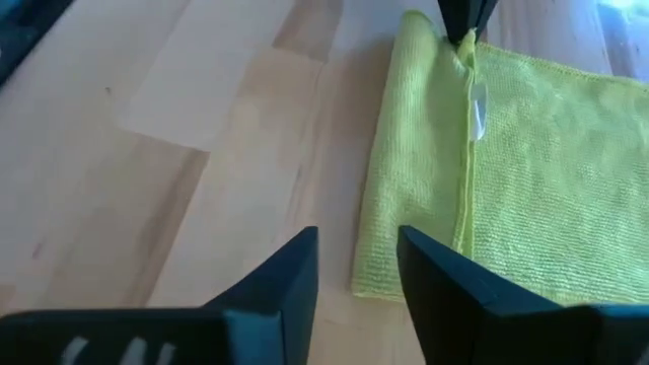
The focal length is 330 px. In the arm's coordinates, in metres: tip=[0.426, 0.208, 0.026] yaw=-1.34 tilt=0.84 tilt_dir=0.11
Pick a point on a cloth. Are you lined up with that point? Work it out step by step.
Cloth: pixel (528, 197)
Where the gripper would land if lowered vertically: (342, 262)
Error right in the picture ~ 0.098 m
Error up in the picture ~ 0.037 m
Picture right, in the arm's axes = (cos(yaw), sin(yaw)) = (cos(-1.34), sin(-1.34)) = (0.229, -0.973)
Picture up, in the arm's axes = (-sin(yaw), cos(yaw)) = (0.973, 0.229)
Move = error right * picture right + error up * picture up = 0.098 * (0.229, -0.973) + 0.037 * (0.973, 0.229) = (0.058, -0.087) m
New position = tip + move = (0.426, 0.208) + (0.058, -0.087) = (0.484, 0.121) m
Distance to move = sqrt(0.058**2 + (-0.087)**2) = 0.105 m
Lined up (within 0.02 m)? 0.105 >= 0.02, so no
